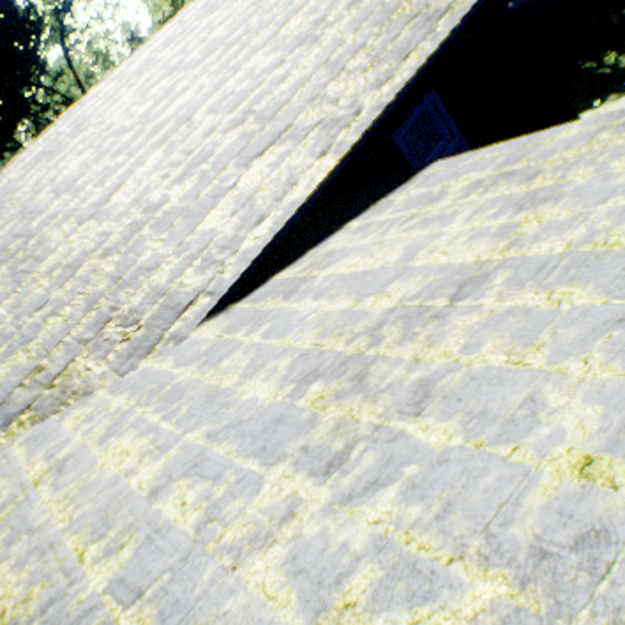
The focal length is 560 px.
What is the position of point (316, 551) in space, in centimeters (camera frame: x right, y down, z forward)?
(0, 71, 167)

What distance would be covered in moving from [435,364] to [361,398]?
310 mm

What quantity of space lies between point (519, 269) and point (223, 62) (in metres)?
6.89

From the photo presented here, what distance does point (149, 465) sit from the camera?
264cm

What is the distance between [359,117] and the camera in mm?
5352

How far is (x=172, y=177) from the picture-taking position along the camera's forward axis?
6212 millimetres

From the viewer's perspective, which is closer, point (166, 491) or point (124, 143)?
point (166, 491)

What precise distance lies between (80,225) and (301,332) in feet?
14.3

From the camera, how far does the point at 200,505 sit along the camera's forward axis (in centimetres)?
215

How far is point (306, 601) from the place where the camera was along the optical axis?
5.02ft

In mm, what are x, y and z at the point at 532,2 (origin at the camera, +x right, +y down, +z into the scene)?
(5057, -7358, 14648)

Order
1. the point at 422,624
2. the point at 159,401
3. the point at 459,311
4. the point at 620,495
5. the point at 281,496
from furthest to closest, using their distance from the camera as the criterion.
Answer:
1. the point at 159,401
2. the point at 459,311
3. the point at 281,496
4. the point at 620,495
5. the point at 422,624

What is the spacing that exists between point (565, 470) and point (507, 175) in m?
2.65

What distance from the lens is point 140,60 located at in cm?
1049

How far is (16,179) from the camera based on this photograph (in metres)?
8.85

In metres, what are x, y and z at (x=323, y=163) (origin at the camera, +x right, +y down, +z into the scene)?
(0.06, -1.30, 5.05)

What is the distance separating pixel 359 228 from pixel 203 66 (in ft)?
18.0

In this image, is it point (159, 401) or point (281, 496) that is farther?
point (159, 401)

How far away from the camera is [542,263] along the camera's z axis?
2.59 meters

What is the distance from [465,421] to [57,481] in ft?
7.52

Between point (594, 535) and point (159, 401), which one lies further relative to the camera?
point (159, 401)

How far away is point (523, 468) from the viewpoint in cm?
162

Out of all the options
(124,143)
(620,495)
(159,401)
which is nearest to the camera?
(620,495)
